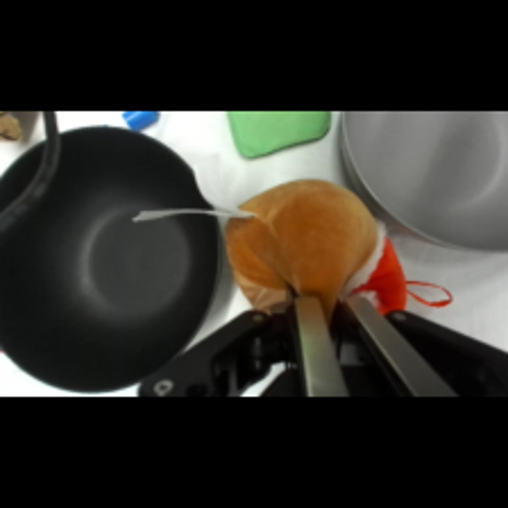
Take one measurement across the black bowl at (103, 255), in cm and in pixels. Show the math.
Physical span ≈ 17.6 cm
Edge pixels: (43, 379), (175, 155)
Span in the image = √((175 - 43)² + (379 - 155)²) = 260 px
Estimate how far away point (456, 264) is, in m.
0.216
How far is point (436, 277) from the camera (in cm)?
21.7
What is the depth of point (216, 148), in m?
0.237
